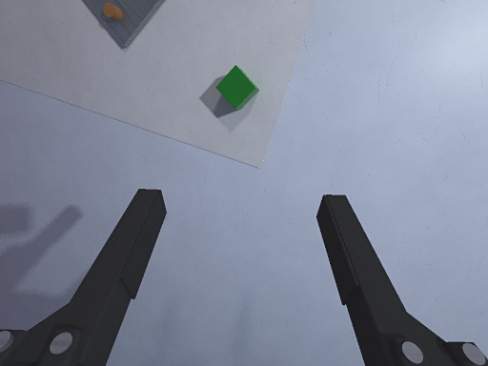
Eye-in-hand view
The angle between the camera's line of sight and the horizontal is 70 degrees.
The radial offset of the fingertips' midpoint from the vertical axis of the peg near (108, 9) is 23.3 centimeters.
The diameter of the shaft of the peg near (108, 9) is 1.4 centimeters.
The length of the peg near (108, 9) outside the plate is 1.2 centimeters.
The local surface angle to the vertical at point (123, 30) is 90 degrees.
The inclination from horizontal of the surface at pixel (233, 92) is 0 degrees.
